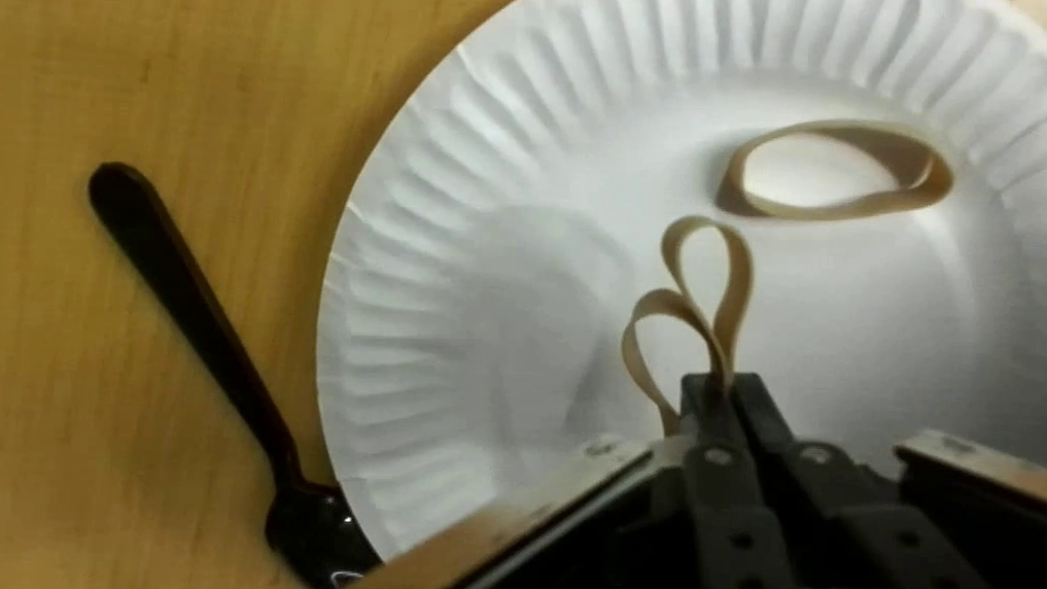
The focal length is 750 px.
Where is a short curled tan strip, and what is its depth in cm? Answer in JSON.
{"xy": [911, 160], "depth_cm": 19.6}
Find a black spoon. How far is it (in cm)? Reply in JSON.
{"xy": [312, 530], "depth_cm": 22.8}
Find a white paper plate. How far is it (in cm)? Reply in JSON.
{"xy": [956, 317], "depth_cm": 21.3}
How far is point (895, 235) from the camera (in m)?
0.206
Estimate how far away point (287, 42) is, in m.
0.189
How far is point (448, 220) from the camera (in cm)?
19.9
